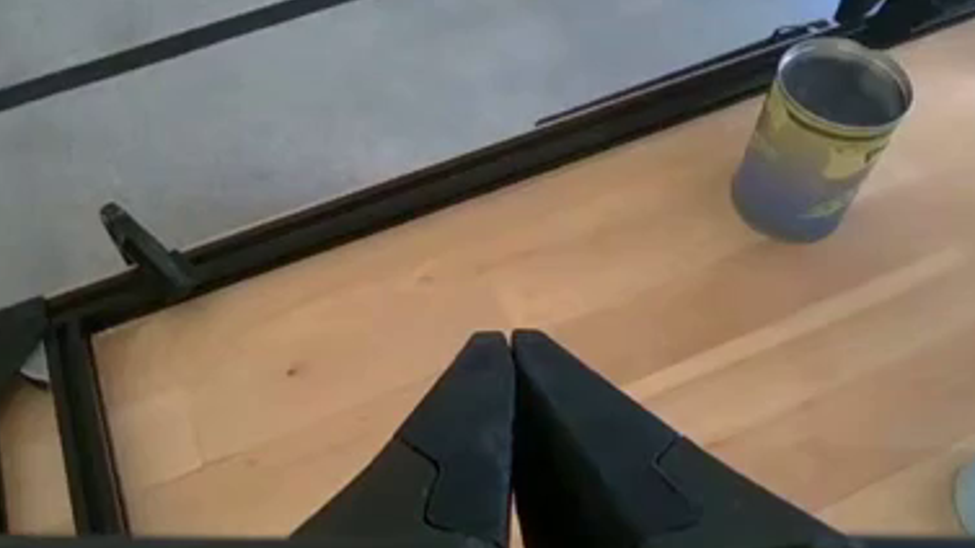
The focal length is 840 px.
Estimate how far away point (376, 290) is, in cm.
48.3
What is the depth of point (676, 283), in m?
0.479
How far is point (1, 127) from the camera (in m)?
1.751
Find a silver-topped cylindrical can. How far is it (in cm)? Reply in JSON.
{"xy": [841, 94], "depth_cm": 44.6}
